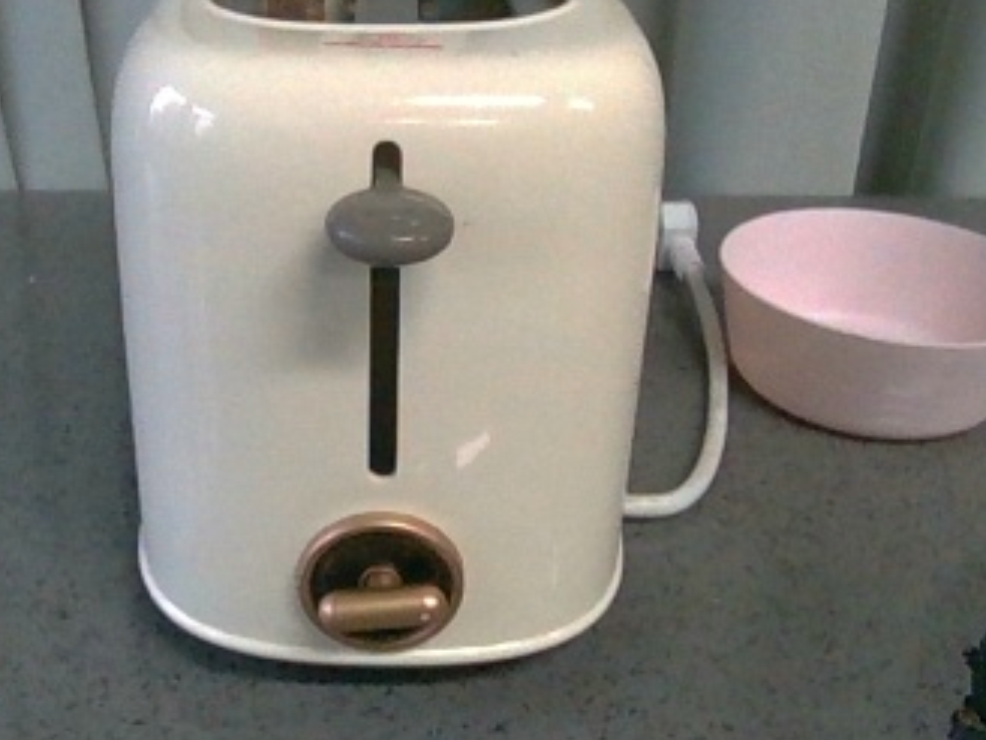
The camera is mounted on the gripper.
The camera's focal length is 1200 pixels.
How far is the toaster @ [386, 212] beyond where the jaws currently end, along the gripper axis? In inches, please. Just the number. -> 5.2
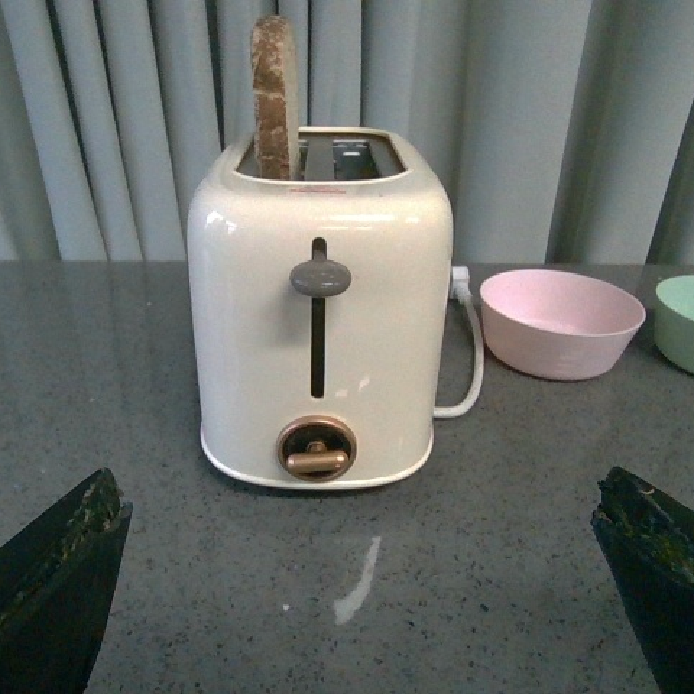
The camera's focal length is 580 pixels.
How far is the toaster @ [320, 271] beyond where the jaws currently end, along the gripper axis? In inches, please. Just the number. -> 5.2
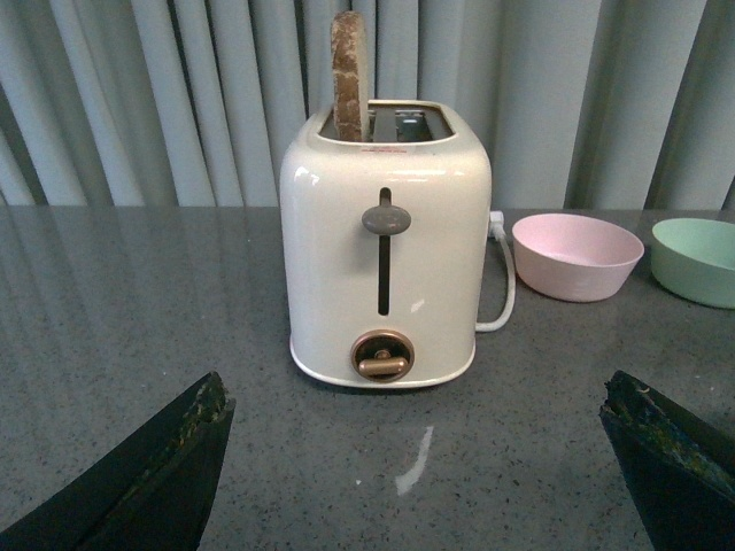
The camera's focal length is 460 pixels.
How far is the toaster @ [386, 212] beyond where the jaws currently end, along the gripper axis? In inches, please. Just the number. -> 5.3
